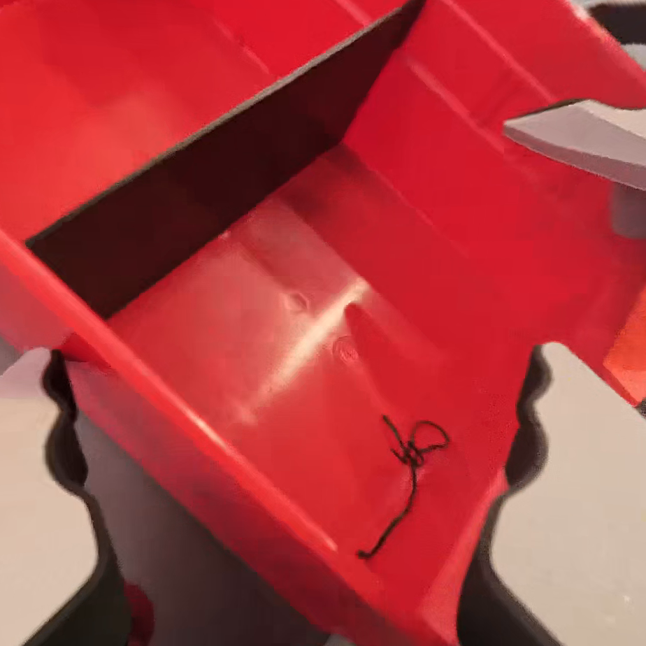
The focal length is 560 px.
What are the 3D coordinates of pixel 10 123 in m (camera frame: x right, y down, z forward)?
(-0.123, -0.076, 0.224)

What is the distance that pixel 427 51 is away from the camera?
249mm

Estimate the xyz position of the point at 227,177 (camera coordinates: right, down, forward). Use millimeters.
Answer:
(-33, -48, 198)

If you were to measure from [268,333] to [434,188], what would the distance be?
0.113 m

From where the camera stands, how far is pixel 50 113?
0.234m

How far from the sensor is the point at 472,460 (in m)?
0.235

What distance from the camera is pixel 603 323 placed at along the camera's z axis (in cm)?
24.4

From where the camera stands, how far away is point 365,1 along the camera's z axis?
25.3cm

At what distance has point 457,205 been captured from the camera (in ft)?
0.912

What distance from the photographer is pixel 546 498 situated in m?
0.080

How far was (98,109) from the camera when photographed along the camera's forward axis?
0.802 ft

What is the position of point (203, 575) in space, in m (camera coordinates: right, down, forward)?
(-0.041, 0.086, 0.180)

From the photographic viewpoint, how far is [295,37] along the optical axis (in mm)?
278
